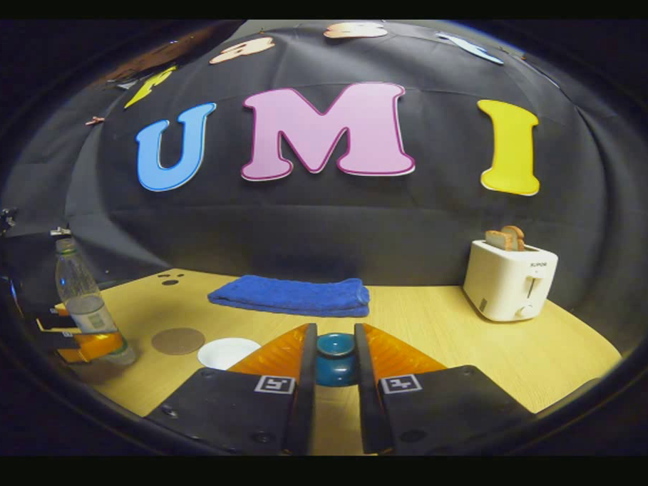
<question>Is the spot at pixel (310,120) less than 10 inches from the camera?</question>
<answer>no</answer>
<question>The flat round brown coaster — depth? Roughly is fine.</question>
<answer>12 inches</answer>
